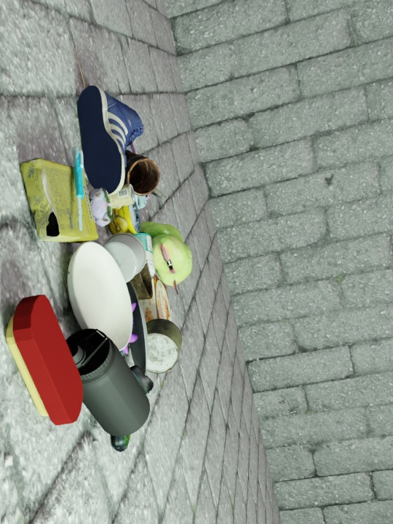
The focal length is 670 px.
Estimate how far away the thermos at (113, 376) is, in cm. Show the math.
Edge pixels: (72, 334), (137, 430)
Physical size across the line of sight ≈ 17.0 cm
Size in the image = sqrt((137 - 72)^2 + (430 - 334)^2) = 116 px
Distance = focal length * physical size / size in the image = 670 * 17.0 / 116 = 98.2 cm
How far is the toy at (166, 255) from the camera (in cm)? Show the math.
Edge pixels: (149, 221), (174, 288)
Physical size across the line of sight ≈ 16.3 cm
Size in the image = sqrt((174 - 149)^2 + (288 - 221)^2) = 72 px
Distance = focal length * physical size / size in the image = 670 * 16.3 / 72 = 151.7 cm
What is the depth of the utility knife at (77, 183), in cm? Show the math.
Edge pixels: (77, 147), (82, 230)
Physical size across the line of sight ≈ 12.6 cm
Size in the image = sqrt((82 - 77)^2 + (230 - 147)^2) = 83 px
Distance = focal length * physical size / size in the image = 670 * 12.6 / 83 = 101.7 cm
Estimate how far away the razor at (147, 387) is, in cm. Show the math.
Edge pixels: (141, 369), (118, 451)
Physical size across the line of sight ≈ 14.4 cm
Size in the image = sqrt((141 - 118)^2 + (451 - 369)^2) = 85 px
Distance = focal length * physical size / size in the image = 670 * 14.4 / 85 = 113.5 cm
